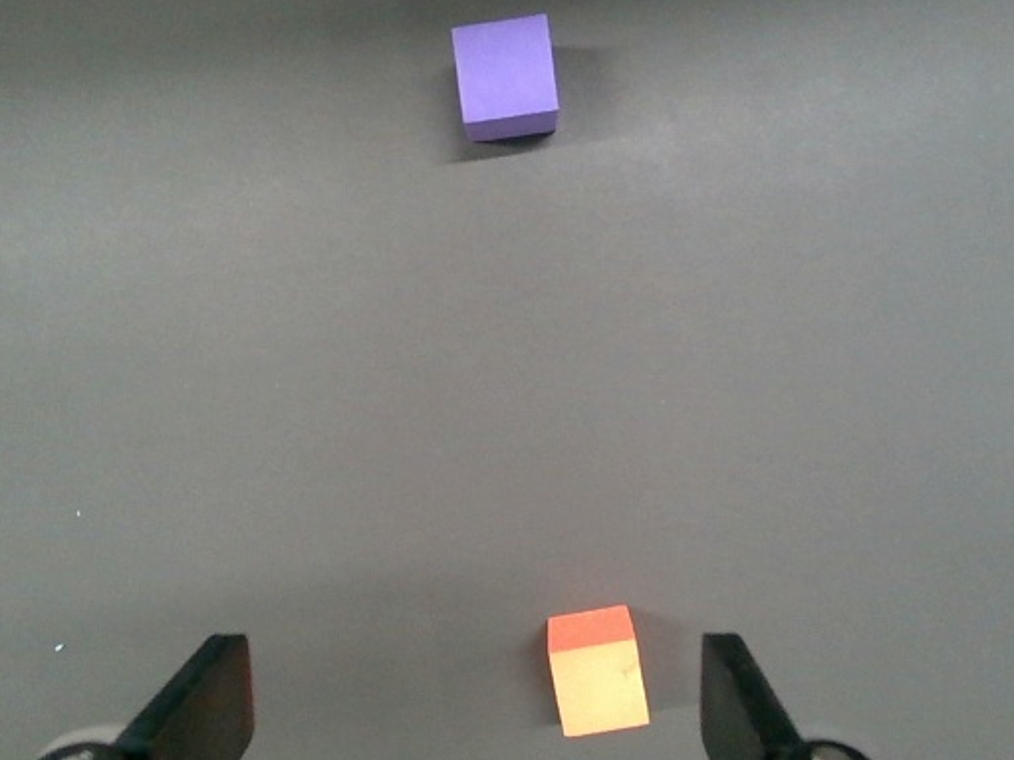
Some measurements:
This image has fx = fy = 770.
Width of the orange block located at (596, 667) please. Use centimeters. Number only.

6.2

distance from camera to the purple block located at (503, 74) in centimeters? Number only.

48.2

